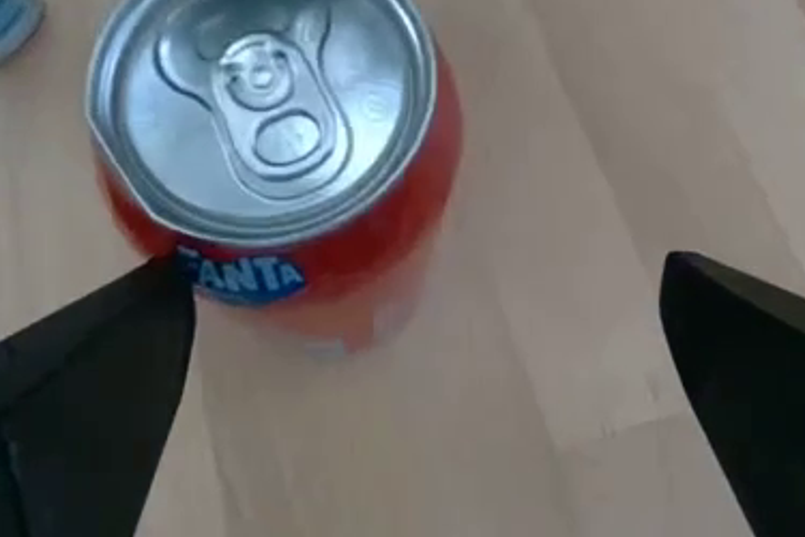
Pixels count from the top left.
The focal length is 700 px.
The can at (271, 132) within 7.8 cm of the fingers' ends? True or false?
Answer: true
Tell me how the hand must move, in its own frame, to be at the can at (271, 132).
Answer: left: 2.6 cm, then up: 2.3 cm, then forward: 0.9 cm
